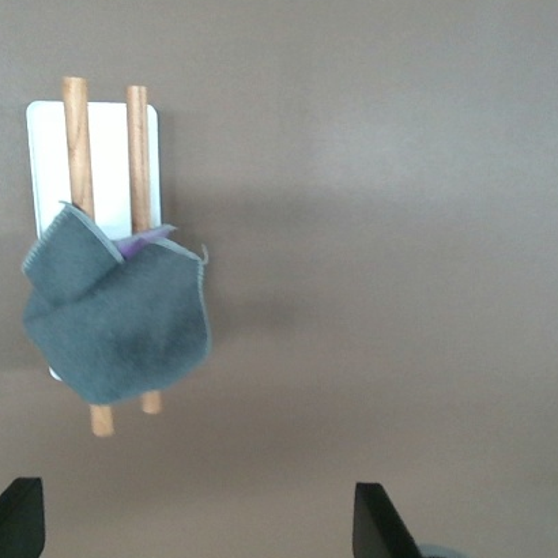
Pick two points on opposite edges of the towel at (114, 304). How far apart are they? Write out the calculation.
True size ≈ 13.5 cm
Endpoints: (27, 304), (204, 304)
Size in pixels = 204 − 27 = 177 px
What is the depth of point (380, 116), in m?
0.52
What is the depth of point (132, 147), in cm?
36.5
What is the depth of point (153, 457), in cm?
53.8
